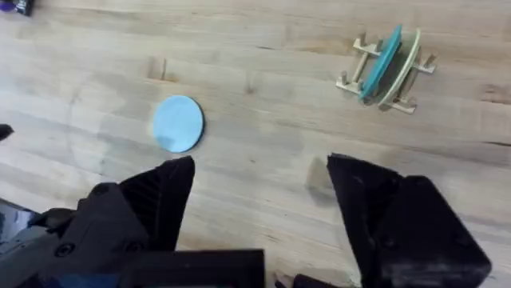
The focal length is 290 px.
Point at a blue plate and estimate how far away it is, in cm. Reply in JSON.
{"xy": [178, 123], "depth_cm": 58.6}
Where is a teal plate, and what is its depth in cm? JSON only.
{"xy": [382, 56], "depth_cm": 37.3}
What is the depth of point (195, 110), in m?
0.574
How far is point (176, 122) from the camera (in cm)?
58.9
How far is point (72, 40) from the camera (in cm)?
69.7
